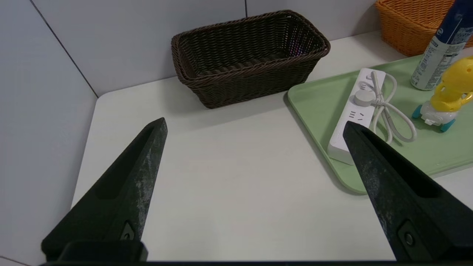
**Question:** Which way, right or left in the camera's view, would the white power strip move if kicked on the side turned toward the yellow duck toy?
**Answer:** left

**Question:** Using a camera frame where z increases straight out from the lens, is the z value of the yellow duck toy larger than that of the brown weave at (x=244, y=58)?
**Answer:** no

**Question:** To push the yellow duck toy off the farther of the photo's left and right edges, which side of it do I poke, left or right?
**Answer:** right

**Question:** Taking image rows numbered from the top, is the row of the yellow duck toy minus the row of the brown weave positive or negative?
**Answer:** positive

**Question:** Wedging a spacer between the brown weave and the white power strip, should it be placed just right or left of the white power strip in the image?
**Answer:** left

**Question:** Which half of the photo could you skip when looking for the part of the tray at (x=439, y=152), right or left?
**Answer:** left

